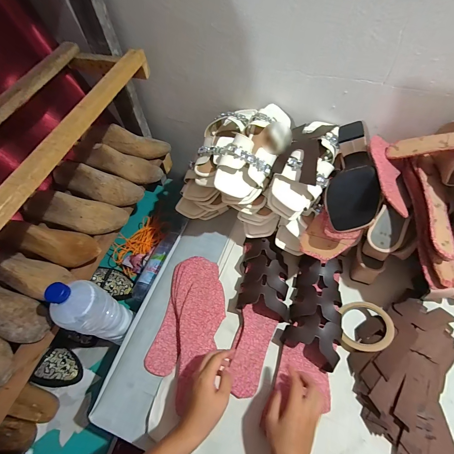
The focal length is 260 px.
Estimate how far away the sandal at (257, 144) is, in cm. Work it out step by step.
Edge pixels: (282, 110), (222, 193)
Physical size ≈ 20.9 cm
Size in the image = sqrt((282 - 222)^2 + (193 - 110)^2) = 102 px
Depth = focal length * physical size / size in the image = 260 * 20.9 / 102 = 53.3 cm
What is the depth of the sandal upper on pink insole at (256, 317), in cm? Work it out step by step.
Edge pixels: (267, 238), (252, 396)
Physical size ≈ 32.0 cm
Size in the image = sqrt((267 - 252)^2 + (396 - 238)^2) = 159 px
Depth = focal length * physical size / size in the image = 260 * 32.0 / 159 = 52.3 cm
